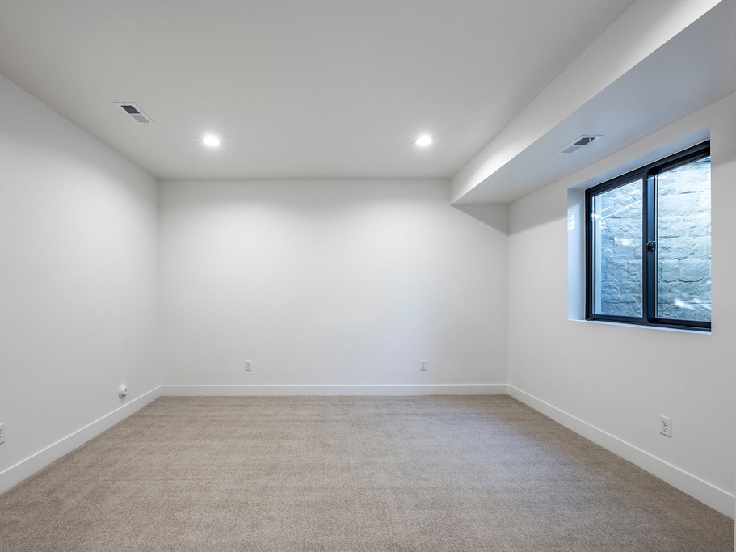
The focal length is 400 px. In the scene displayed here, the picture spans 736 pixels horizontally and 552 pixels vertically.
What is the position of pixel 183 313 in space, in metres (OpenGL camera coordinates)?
(-2.24, -0.45, -4.81)

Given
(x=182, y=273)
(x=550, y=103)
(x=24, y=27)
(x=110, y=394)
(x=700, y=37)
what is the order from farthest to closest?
(x=182, y=273) → (x=110, y=394) → (x=550, y=103) → (x=24, y=27) → (x=700, y=37)

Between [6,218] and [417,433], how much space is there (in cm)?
342

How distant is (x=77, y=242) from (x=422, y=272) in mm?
3485

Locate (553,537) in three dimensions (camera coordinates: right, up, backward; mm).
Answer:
(938, -1323, -2011)

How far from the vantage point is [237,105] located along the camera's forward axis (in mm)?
2911

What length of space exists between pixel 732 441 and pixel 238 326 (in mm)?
4452

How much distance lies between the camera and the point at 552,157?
317 centimetres

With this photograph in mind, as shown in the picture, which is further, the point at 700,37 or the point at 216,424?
the point at 216,424

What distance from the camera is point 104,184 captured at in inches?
144

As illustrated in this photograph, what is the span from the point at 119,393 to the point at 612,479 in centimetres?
422

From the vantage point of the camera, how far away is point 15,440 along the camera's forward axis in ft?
8.46

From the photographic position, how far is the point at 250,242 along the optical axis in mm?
4855

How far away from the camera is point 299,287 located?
486 cm

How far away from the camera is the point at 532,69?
2429mm

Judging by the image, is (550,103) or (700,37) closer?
(700,37)

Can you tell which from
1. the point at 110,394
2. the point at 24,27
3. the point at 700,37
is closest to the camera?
the point at 700,37

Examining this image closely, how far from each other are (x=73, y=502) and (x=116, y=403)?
1.62m

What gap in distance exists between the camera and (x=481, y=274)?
4934 mm

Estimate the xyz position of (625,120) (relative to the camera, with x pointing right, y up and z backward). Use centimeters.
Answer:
(161, 97, -248)

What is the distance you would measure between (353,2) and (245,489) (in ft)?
9.21

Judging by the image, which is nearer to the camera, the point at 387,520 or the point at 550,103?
the point at 387,520

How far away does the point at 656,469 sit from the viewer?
264 centimetres
